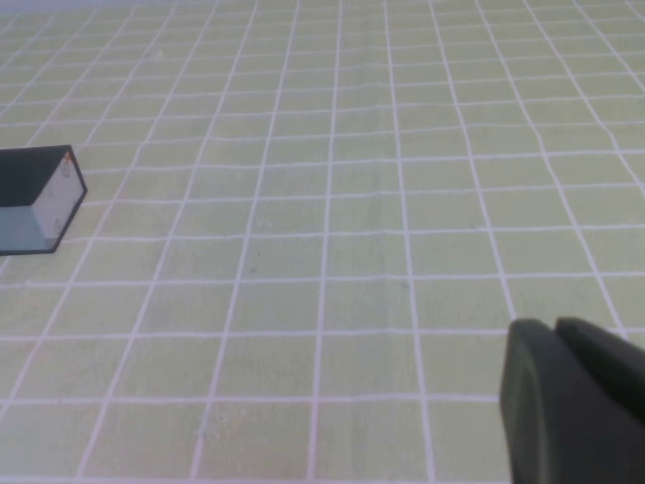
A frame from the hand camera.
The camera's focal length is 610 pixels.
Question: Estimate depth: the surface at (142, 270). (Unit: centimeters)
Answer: Roughly 36.6 centimeters.

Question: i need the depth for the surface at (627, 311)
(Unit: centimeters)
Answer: Roughly 31.2 centimeters.

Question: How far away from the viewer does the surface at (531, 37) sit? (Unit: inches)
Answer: Roughly 22.4 inches.

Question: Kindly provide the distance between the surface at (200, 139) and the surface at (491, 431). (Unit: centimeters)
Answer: Roughly 32.0 centimeters.

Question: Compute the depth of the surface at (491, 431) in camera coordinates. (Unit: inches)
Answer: Roughly 10.5 inches.

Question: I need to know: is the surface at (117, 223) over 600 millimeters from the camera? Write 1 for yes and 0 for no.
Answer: 0

